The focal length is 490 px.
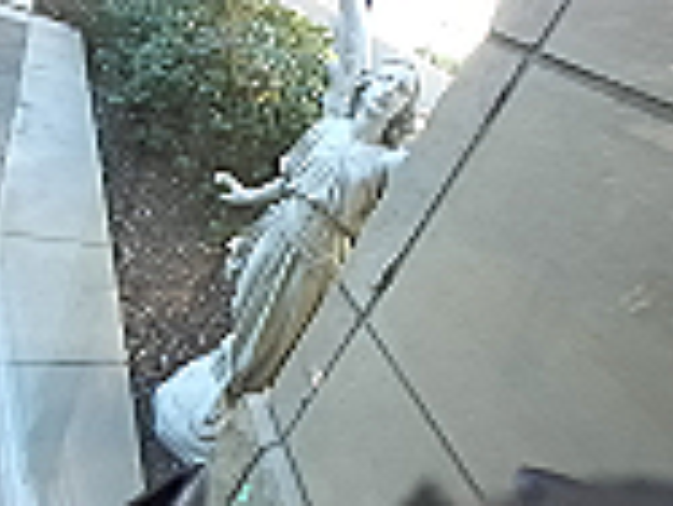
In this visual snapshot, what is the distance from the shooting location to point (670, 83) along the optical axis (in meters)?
0.423

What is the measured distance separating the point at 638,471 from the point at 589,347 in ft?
0.332

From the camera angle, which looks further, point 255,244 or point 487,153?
point 255,244

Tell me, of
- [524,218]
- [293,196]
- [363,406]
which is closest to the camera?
[524,218]

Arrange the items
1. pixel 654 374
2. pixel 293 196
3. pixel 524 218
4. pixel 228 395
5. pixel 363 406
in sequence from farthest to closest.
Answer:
pixel 228 395
pixel 293 196
pixel 363 406
pixel 524 218
pixel 654 374

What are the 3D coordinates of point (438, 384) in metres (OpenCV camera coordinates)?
(0.116, 0.152, 0.569)

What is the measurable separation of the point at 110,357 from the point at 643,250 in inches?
63.07

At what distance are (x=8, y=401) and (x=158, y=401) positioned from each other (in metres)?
0.425

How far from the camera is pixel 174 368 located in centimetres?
167.8

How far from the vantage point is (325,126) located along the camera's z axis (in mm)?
1075

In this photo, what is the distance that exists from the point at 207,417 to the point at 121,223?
4.063 ft

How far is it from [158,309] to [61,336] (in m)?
0.378

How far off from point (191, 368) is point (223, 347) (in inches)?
5.54

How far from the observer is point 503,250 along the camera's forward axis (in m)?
0.525

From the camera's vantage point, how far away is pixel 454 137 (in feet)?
1.933

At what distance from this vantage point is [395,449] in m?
0.608

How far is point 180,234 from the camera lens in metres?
2.363

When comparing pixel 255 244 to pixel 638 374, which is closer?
pixel 638 374

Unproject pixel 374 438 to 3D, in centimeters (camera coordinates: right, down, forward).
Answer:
(4.8, 24.2, 63.8)

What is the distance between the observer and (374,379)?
2.135 feet

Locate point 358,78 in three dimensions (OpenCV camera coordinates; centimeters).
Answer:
(4.4, -37.6, 105.1)

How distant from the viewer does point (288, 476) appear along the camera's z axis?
30.23 inches

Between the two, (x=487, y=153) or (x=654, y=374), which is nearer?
(x=654, y=374)
